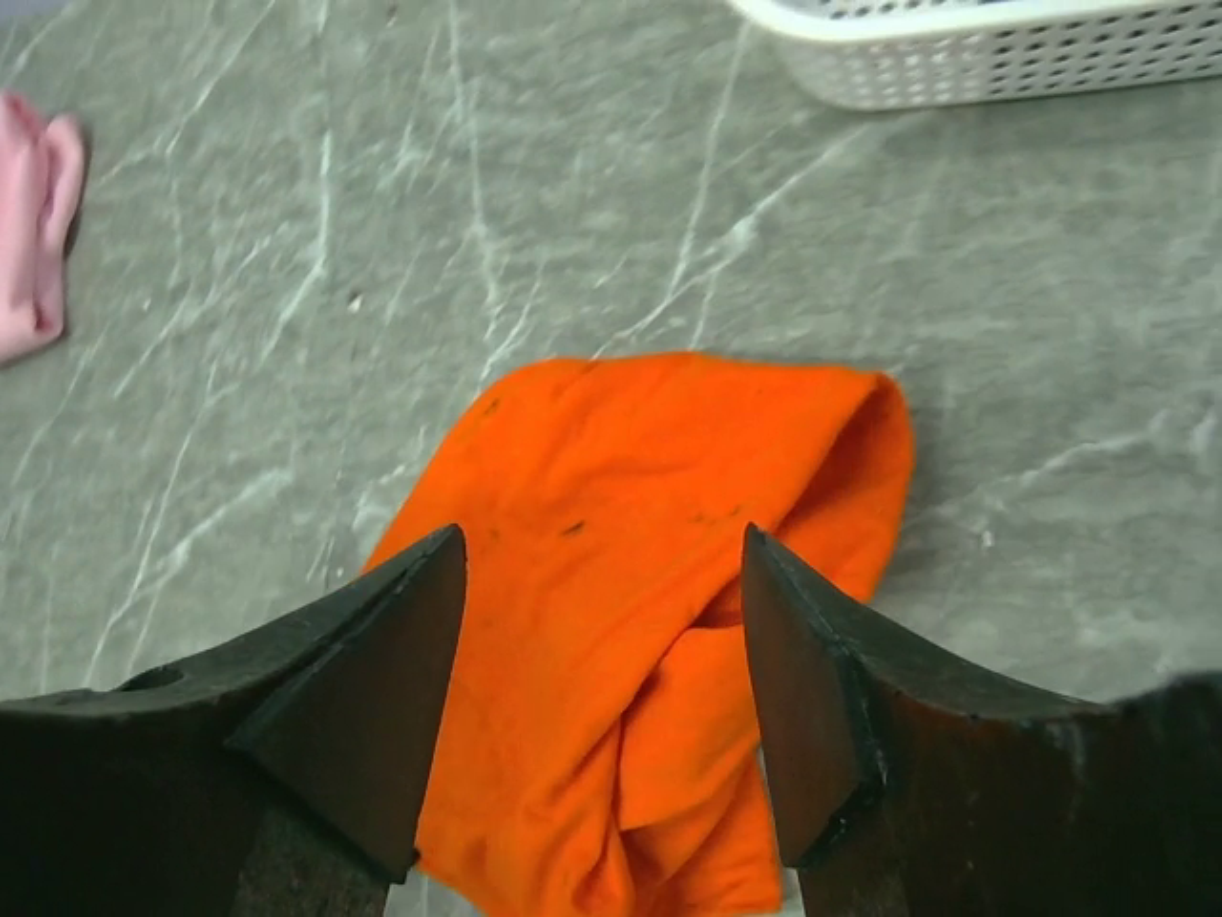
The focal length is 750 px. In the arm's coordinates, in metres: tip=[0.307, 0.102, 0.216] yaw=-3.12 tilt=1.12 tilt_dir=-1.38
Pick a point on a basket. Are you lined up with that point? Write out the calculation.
Basket: at (871, 56)
Going straight down, the gripper lands at: (774, 589)
Gap right in the picture ≈ 0.060 m
Gap up in the picture ≈ 0.213 m
Picture right, in the arm's axes = (cos(yaw), sin(yaw)) = (cos(-3.12), sin(-3.12)) = (-1.000, -0.022)
Picture up, in the arm's axes = (-sin(yaw), cos(yaw)) = (0.022, -1.000)
Move = gap right · picture right + gap up · picture up = 0.060 · (-1.000, -0.022) + 0.213 · (0.022, -1.000) = (-0.055, -0.214) m
New position = tip + move = (0.307, 0.102) + (-0.055, -0.214) = (0.252, -0.112) m
Length of the move = √((-0.055)² + (-0.214)²) = 0.221 m
Lined up (within 0.02 m)? 0.221 ≥ 0.02, so no
